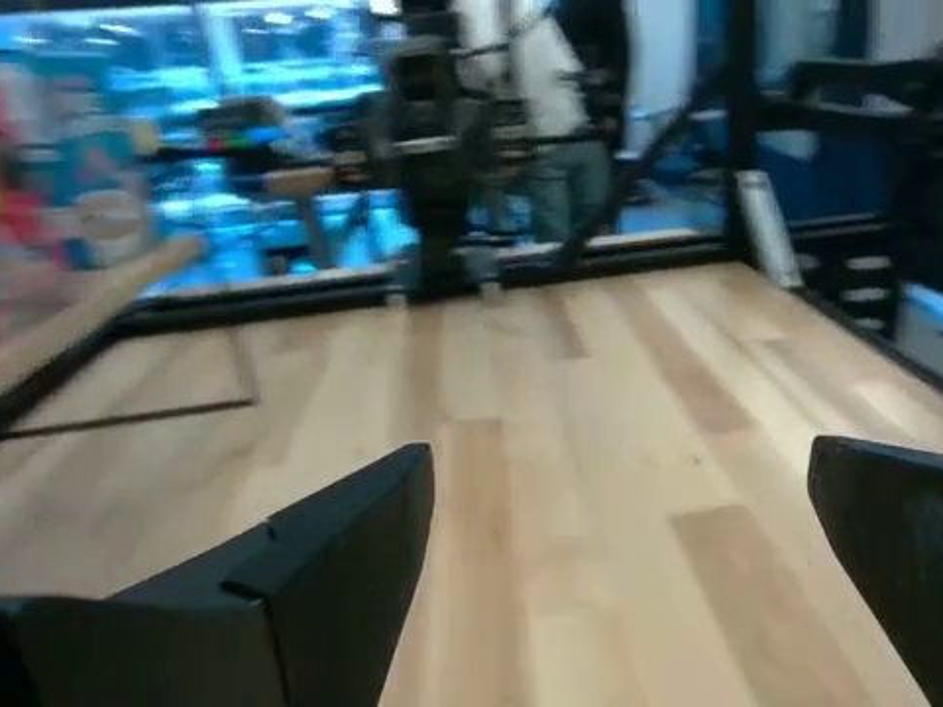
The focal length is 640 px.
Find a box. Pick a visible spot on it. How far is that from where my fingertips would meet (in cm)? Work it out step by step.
Where the fingertips would meet: pixel (620, 470), depth: about 11.0 cm
Box: pixel (99, 205), depth: about 39.8 cm
Forward = object depth - fingertip depth = 39.8 - 11.0 = 28.8 cm
Right of the fingertips: about -30.2 cm
Down from the fingertips: about -11.6 cm
Straight-line distance = sqrt(forward^2 + right^2 + down^2) = sqrt(28.8^2 + (-30.2)^2 + (-11.6)^2) = 43.3 cm
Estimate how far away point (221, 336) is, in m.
0.71
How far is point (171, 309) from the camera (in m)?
0.76
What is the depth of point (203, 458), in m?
0.47
